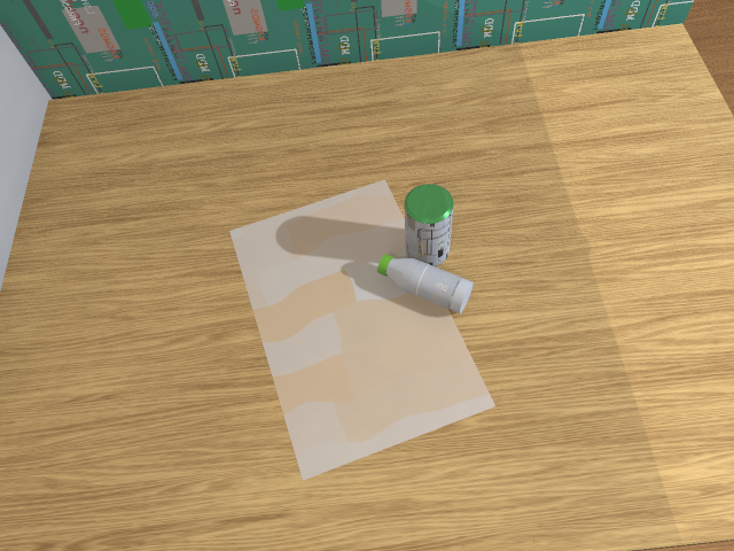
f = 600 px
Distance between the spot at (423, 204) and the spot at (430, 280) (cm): 10.6
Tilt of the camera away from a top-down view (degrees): 30
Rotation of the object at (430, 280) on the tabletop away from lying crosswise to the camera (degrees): 28
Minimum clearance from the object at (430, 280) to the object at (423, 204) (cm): 0.6
